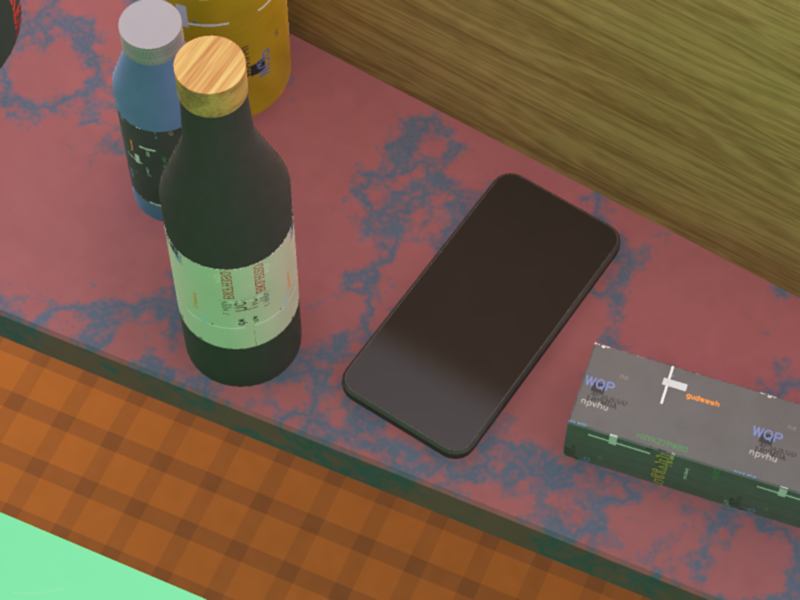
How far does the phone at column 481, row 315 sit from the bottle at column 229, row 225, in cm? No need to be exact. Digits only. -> 19
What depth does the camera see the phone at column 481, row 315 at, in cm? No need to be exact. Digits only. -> 106
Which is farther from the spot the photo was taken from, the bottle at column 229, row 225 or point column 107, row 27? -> point column 107, row 27
